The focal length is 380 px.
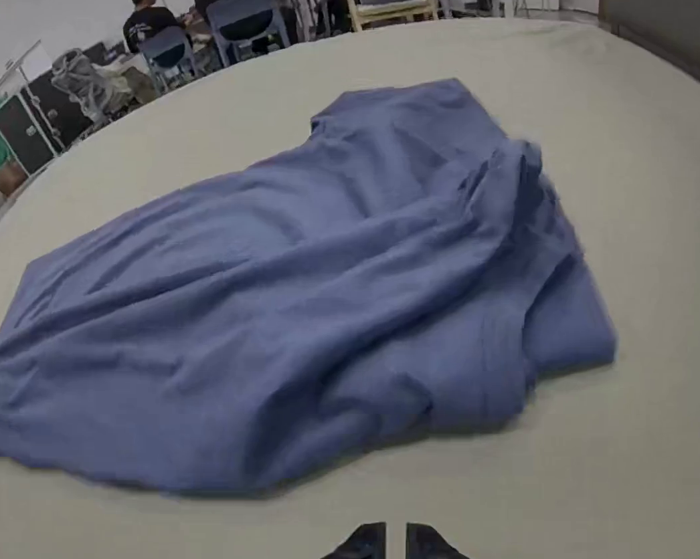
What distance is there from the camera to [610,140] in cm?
32.2

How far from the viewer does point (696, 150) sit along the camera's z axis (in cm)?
29.5

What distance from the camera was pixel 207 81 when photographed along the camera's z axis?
104.4 cm

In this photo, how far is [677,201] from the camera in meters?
0.245

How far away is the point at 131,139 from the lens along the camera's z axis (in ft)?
2.724

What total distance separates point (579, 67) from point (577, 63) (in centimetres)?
3.2

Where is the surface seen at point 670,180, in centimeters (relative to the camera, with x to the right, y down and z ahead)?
(28.5, -11.3, 26.5)

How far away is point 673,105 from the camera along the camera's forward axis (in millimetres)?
379

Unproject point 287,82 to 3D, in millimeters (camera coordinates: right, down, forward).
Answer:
(-127, -391, 697)

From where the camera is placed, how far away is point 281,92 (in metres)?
0.648

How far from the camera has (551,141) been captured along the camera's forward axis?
335 millimetres

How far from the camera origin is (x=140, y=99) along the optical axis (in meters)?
3.505

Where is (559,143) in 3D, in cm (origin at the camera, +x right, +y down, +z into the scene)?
(19.7, -14.5, 33.0)
